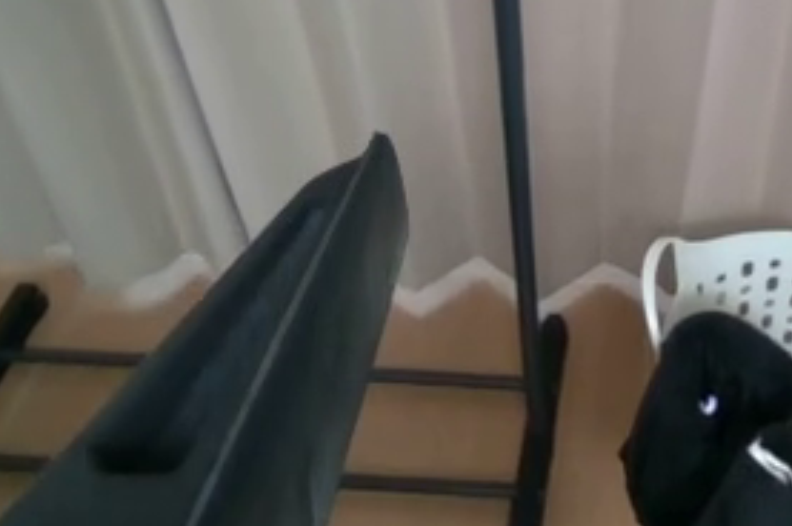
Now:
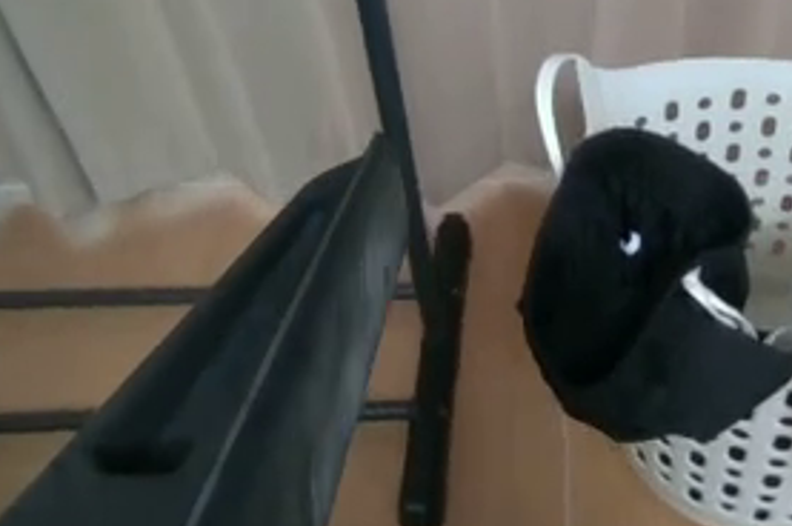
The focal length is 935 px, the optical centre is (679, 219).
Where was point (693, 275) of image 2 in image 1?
[756, 443]
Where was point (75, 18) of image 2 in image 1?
[269, 146]
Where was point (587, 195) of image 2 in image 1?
[677, 365]
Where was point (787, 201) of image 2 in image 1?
out of view
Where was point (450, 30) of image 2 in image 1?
[567, 173]
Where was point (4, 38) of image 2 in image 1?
[214, 161]
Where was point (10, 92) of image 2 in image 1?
[211, 200]
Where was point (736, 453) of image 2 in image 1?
out of view
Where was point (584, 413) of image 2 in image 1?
out of view
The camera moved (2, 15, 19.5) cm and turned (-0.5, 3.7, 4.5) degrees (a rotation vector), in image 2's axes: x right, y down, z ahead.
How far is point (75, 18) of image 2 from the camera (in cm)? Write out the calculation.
Same point in image 1: (269, 146)
Lens distortion: small
Corrected for the turn = (269, 146) rotated by (0.5, -3.7, -4.5) degrees = (190, 171)
Disparity in y = 171 - 18 = 153 px
Pixels from centre = 171 - 219 = -48 px
Depth = (focal length * move down - pixels from centre * move ahead) / disparity = (935 * 15 - (-48) * 19.5) / 153 = (14025 - (-936)) / 153 = 14961 / 153 = 97.8 cm
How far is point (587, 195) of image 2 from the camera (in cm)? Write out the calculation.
Same point in image 1: (677, 365)
Lens distortion: small
Corrected for the turn = (677, 365) rotated by (0.5, -3.7, -4.5) degrees = (628, 359)
Disparity in y = 359 - 195 = 164 px
Pixels from centre = 359 - 219 = 140 px
Depth = (focal length * move down - pixels from centre * move ahead) / disparity = (935 * 15 - 140 * 19.5) / 164 = (14025 - 2730) / 164 = 11295 / 164 = 68.9 cm
